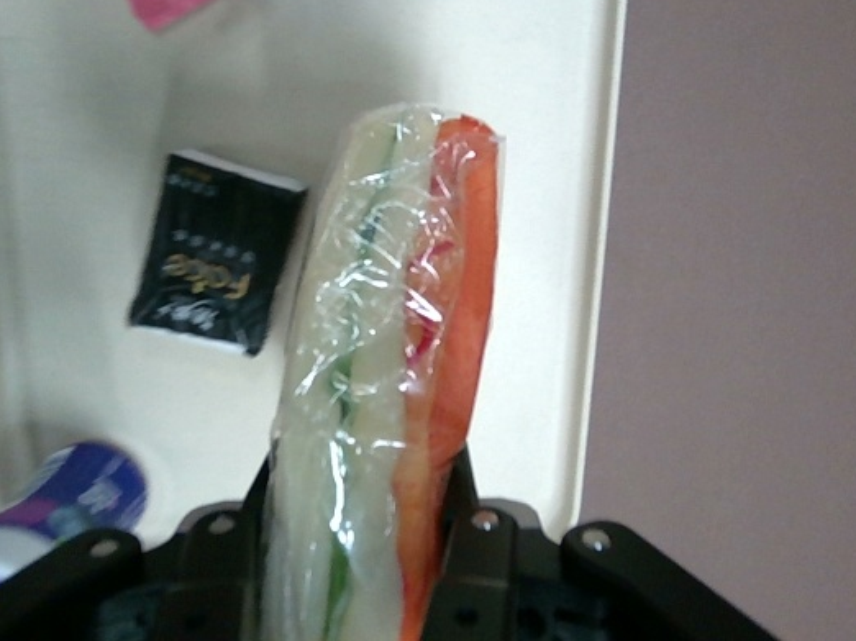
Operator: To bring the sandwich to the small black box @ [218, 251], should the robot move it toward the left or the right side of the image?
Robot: left
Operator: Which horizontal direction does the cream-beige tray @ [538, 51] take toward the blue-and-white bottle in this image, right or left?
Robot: left
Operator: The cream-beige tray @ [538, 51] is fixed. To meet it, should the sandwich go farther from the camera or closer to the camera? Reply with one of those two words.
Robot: farther
